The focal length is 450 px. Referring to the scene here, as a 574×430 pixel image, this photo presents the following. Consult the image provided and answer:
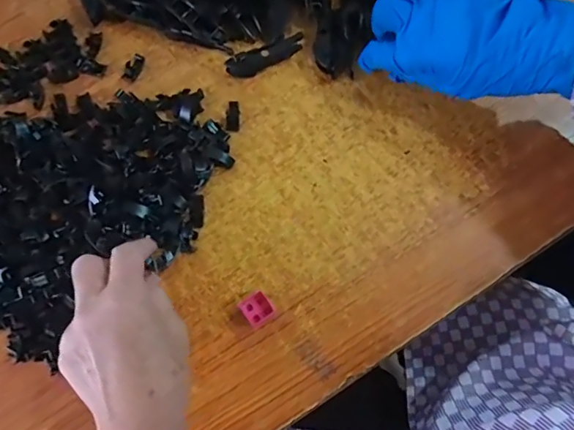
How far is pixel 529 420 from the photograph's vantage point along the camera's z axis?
301mm

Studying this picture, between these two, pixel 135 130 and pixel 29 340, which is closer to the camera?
pixel 29 340

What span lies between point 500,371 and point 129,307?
1.015ft

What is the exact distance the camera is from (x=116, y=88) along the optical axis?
0.41 metres

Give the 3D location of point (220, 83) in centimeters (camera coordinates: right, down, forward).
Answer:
(-6.1, -12.1, 41.3)

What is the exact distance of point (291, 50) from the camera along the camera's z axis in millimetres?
417

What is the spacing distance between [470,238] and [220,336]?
214 mm

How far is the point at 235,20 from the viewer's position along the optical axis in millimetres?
418

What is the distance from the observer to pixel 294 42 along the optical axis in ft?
1.36

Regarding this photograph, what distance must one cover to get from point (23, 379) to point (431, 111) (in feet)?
1.30

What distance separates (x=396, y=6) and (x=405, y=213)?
161 millimetres

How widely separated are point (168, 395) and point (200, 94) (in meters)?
0.26

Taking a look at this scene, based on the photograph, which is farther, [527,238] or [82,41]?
[82,41]

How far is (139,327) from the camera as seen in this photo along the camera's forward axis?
0.28 metres

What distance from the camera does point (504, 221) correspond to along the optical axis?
37.0cm

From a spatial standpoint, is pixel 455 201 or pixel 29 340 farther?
pixel 455 201

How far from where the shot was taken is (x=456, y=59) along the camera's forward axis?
1.086 ft

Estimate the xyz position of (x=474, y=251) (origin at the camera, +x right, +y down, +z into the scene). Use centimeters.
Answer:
(15.0, 2.9, 36.2)

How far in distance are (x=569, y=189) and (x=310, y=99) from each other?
0.761ft

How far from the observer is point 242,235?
37.4 cm

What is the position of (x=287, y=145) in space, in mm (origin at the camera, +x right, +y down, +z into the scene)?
(0, -60, 395)
